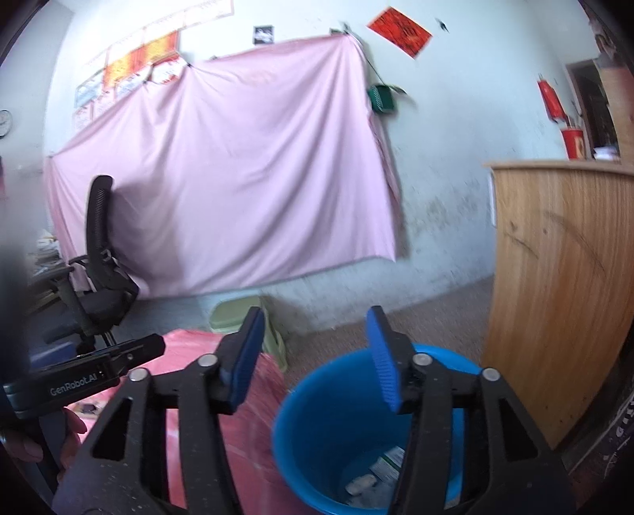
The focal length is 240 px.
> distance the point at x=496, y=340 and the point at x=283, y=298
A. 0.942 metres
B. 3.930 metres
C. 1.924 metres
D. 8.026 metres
A.
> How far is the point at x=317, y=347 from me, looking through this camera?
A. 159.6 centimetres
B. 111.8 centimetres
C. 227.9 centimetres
B.
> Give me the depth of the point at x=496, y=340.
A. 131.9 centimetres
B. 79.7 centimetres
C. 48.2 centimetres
C.
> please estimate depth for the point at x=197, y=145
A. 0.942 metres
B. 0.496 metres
A.
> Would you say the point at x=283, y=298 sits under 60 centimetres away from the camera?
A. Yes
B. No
B.
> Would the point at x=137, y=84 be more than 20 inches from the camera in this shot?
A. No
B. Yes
B.
